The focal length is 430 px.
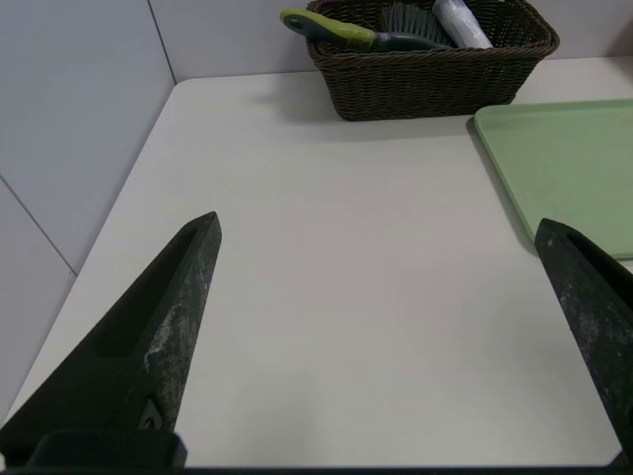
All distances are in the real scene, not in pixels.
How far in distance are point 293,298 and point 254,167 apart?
204mm

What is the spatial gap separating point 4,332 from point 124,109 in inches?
12.08

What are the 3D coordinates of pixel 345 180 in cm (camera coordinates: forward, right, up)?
(47.8, 3.3, 6.4)

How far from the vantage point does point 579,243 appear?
10.4 cm

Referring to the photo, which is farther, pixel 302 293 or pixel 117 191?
pixel 117 191

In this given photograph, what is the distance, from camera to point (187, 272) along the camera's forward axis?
0.322ft

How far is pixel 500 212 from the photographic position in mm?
419

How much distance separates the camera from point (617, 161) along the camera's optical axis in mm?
456

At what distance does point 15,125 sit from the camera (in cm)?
34.9

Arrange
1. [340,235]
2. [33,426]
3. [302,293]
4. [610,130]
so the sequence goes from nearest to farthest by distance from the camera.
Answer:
[33,426]
[302,293]
[340,235]
[610,130]

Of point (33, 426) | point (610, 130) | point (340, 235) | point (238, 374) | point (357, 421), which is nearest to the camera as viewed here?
point (33, 426)

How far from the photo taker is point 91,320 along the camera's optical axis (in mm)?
374

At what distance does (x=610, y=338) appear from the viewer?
85 mm

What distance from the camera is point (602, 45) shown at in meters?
0.64

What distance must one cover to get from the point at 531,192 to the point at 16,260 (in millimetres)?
470

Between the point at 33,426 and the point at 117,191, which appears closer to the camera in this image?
the point at 33,426

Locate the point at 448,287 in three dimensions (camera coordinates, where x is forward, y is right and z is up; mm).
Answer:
(360, 115, -43)

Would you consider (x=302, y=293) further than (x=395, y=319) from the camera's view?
Yes

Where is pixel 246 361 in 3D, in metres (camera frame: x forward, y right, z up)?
(0.330, -0.053, -0.095)

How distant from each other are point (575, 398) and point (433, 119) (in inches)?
15.12

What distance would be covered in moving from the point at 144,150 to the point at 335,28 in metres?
0.28

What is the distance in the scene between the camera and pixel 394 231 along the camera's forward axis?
1.356 feet

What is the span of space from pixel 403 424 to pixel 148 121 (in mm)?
514
